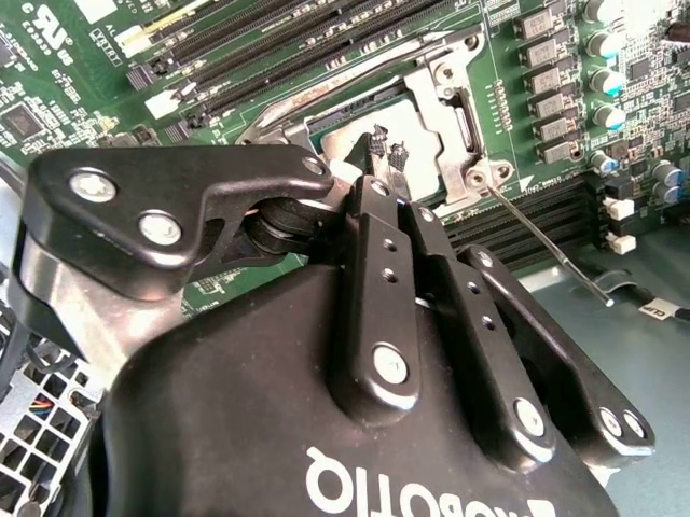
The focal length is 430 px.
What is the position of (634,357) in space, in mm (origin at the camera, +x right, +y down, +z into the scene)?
(117, 40, 169)

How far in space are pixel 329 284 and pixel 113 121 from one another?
0.411 feet

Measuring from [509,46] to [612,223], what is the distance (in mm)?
89

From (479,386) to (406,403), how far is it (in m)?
0.019

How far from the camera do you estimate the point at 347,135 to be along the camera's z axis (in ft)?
0.538

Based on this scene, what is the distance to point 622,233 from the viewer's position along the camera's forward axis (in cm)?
18.2

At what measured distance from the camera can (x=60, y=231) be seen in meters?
0.070

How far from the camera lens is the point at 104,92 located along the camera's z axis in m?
0.157

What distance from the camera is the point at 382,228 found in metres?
0.107

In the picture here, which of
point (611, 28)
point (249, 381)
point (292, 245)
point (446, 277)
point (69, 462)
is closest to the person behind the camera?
point (249, 381)

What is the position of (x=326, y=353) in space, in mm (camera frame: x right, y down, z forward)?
(-3, 17, 76)

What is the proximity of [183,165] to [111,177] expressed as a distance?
0.017m

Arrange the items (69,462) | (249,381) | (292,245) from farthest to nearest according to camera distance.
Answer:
(69,462), (292,245), (249,381)

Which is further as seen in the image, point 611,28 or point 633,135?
point 633,135

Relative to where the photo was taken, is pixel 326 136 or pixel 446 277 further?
pixel 326 136

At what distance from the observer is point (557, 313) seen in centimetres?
19.9

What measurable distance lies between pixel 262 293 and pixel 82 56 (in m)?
0.129

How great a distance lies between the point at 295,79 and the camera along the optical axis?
0.156 m

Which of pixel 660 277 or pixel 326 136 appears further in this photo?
pixel 660 277

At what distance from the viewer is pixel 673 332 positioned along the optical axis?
0.557 feet

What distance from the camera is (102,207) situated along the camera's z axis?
0.238 feet

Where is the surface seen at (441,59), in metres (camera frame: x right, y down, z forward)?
(0.035, -0.071, 0.152)

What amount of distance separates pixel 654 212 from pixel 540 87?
0.313ft
